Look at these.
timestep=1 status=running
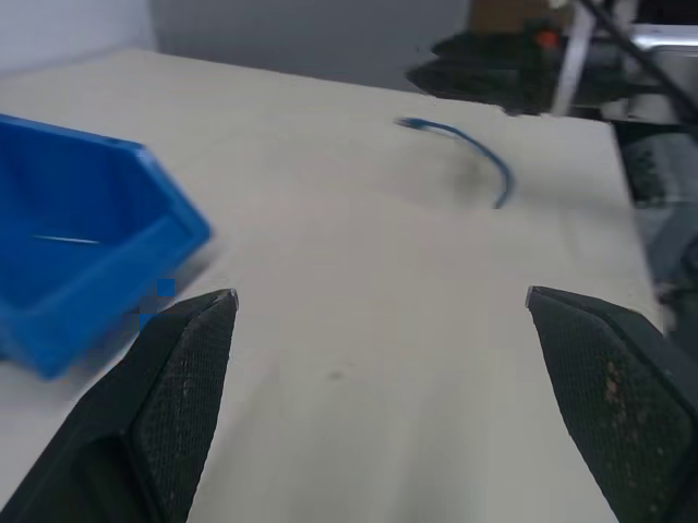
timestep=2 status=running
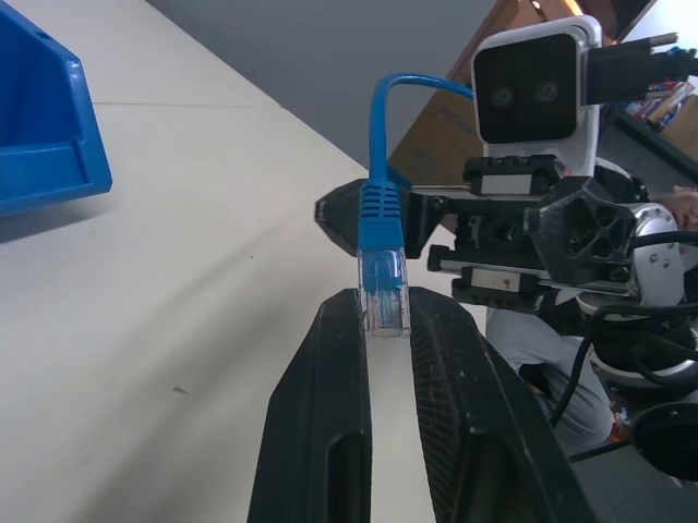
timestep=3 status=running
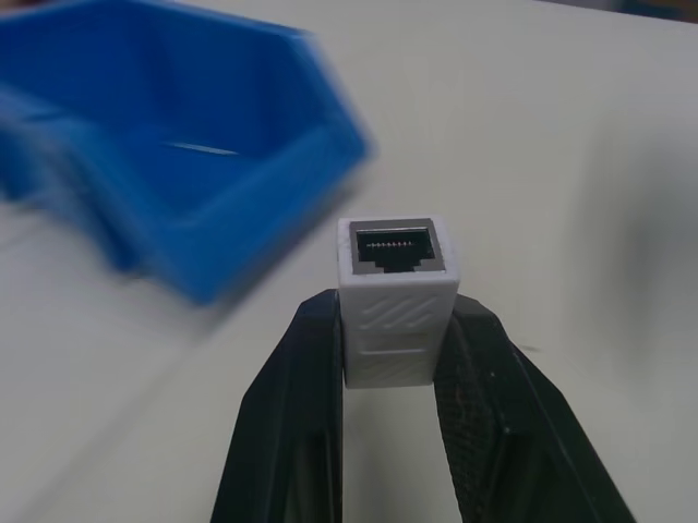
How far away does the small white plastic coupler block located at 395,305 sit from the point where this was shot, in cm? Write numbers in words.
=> Eight centimetres
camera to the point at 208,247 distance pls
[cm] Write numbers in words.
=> Fifteen centimetres
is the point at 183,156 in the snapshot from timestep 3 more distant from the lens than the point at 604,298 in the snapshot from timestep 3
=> Yep
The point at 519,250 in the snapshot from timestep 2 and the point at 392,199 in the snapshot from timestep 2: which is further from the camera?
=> The point at 519,250 in the snapshot from timestep 2
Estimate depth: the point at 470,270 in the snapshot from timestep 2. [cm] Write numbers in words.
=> Eighteen centimetres
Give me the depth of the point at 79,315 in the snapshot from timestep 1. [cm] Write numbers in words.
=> Nineteen centimetres
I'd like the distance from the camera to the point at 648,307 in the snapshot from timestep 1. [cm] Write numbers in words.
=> Twenty-seven centimetres
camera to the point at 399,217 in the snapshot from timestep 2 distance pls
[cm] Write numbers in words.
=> Eleven centimetres
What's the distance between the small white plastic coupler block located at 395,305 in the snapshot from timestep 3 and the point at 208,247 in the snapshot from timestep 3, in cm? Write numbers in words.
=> Nine centimetres
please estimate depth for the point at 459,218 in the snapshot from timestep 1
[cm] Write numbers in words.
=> Thirty-three centimetres
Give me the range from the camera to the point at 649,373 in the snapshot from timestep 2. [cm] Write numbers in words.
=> Twenty-six centimetres
